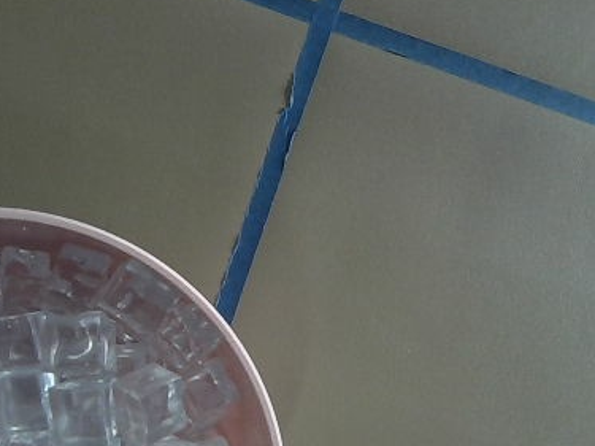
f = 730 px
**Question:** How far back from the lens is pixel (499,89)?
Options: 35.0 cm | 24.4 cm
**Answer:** 35.0 cm

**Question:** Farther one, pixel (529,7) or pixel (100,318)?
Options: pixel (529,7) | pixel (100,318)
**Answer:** pixel (529,7)

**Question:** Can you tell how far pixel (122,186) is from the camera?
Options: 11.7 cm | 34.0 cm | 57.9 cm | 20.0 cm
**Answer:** 34.0 cm

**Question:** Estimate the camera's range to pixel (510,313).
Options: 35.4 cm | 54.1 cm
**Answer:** 35.4 cm

